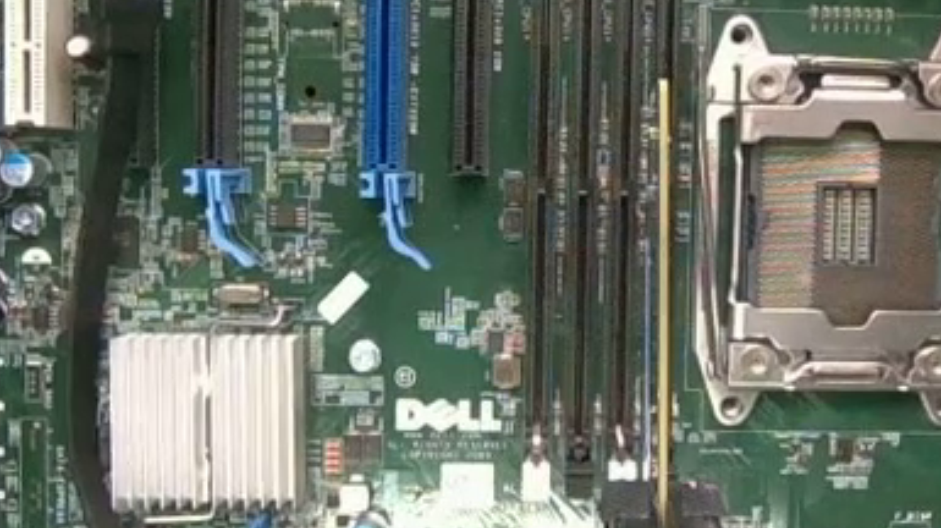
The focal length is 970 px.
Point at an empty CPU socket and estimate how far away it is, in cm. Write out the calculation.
Position in the image: (844, 223)
Endpoints: (842, 388), (846, 58)
Apparent size = sqrt((846 - 842)**2 + (388 - 58)**2) = 330 px
Physical size ~ 8.3 cm
Depth = focal length * physical size / apparent size = 970 * 8.3 / 330 = 24.4 cm
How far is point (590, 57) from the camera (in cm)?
24.0
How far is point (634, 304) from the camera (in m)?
0.242
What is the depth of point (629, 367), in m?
0.242
